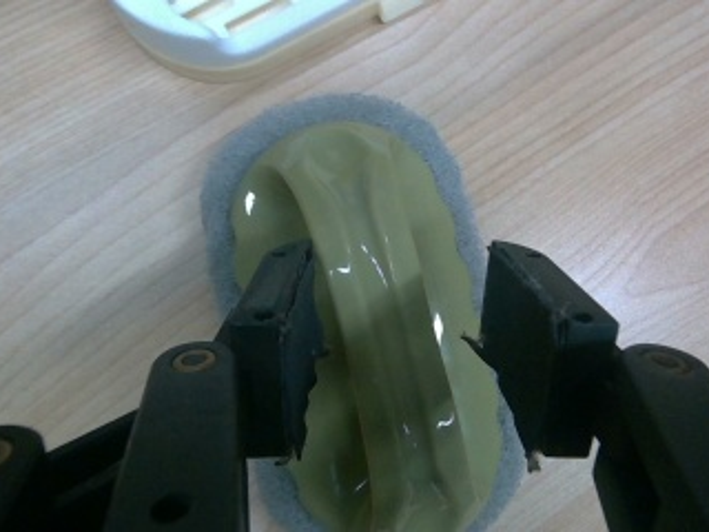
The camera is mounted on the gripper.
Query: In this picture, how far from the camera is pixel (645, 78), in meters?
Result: About 0.176 meters from the camera.
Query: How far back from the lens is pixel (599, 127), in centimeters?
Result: Around 17.3 centimeters.
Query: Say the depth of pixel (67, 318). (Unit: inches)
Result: Approximately 6.0 inches.
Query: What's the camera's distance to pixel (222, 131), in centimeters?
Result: Its depth is about 16.3 centimeters.
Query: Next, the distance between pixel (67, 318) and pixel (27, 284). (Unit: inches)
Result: Around 0.6 inches, point to point.
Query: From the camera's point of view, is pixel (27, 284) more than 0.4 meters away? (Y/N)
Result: N.
